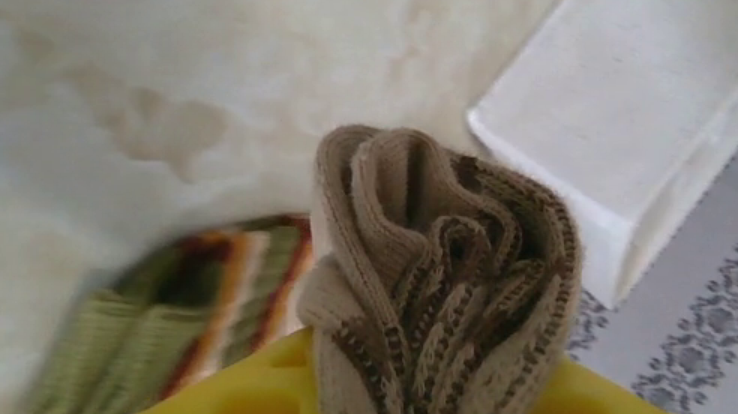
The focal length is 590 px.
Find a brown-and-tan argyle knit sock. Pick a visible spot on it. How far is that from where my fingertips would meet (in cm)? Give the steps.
Where the fingertips would meet: pixel (409, 368), depth ≈ 9.4 cm
Brown-and-tan argyle knit sock: pixel (438, 299), depth ≈ 7.2 cm
Ahead = object depth − fingertip depth = 7.2 − 9.4 = -2.2 cm
Right of the fingertips ≈ 0.3 cm
Down from the fingertips ≈ -1.6 cm
Total distance = √(ahead² + right² + down²) = √((-2.2)² + 0.3² + (-1.6)²) = 2.7 cm
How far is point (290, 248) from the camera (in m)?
0.25
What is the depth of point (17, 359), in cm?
18.8
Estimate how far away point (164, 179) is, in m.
0.19
